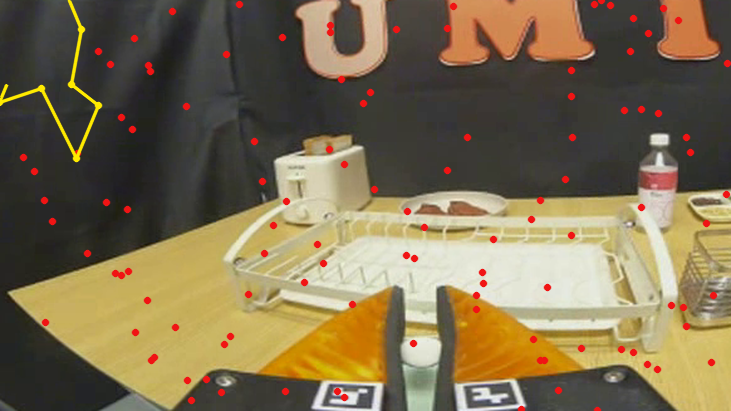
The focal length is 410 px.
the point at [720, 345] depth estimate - 25 cm
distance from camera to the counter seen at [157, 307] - 46 cm
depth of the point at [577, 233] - 58 cm
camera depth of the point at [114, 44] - 82 cm
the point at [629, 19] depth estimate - 66 cm
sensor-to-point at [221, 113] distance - 116 cm
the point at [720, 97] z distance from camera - 61 cm
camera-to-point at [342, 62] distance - 99 cm
